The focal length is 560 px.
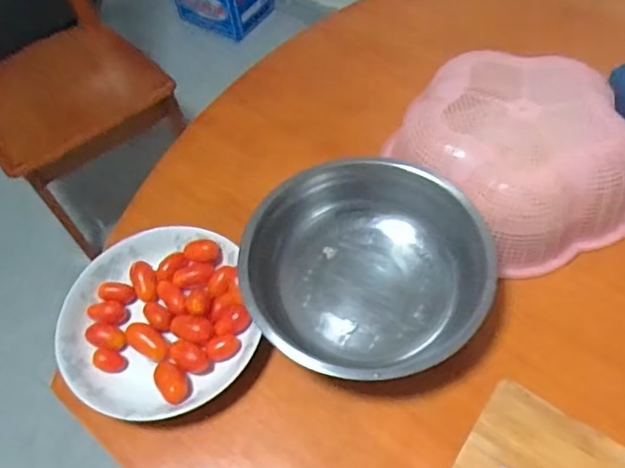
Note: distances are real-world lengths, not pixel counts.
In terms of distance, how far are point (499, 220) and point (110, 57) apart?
1.145 meters

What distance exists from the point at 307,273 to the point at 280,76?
28.8 centimetres

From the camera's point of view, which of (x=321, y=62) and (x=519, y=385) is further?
(x=321, y=62)

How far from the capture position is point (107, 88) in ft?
4.427

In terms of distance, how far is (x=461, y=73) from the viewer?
592 millimetres

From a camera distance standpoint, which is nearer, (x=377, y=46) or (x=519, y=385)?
(x=519, y=385)

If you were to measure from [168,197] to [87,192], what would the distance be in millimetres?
715

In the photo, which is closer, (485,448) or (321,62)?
(485,448)

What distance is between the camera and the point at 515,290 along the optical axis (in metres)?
0.534

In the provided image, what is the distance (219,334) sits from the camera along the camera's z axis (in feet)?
1.688

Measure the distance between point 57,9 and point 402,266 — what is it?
1.048m

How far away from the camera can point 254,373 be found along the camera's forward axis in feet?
1.684

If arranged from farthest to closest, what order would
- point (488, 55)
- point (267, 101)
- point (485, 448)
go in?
point (267, 101), point (488, 55), point (485, 448)

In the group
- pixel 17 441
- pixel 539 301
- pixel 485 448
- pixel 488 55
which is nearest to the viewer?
pixel 485 448

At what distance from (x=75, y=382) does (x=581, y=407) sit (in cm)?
43.5

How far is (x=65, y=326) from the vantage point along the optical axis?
1.690 ft

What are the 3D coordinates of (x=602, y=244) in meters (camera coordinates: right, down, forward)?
(0.287, 0.010, 0.556)

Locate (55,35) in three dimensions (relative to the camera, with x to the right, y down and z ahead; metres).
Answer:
(-0.557, -0.431, 1.220)

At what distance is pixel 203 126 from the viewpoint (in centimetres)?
65.6

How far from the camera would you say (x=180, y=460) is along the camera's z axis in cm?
47.8

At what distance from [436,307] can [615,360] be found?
0.161 m

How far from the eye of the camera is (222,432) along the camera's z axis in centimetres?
48.9

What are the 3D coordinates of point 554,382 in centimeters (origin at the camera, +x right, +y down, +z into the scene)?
(21.2, 13.0, 49.3)
